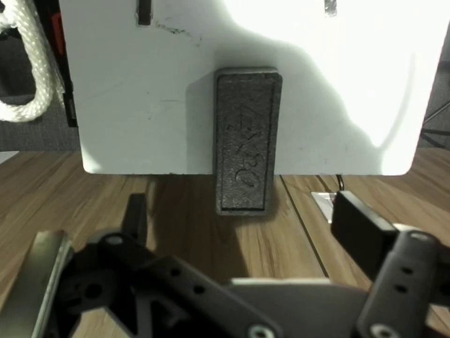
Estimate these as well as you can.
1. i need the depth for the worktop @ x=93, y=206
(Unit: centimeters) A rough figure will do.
85
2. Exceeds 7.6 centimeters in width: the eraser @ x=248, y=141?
nope
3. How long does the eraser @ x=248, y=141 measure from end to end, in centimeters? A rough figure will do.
13
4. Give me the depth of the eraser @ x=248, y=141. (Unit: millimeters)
281
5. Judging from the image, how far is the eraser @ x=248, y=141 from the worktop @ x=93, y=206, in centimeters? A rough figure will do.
64
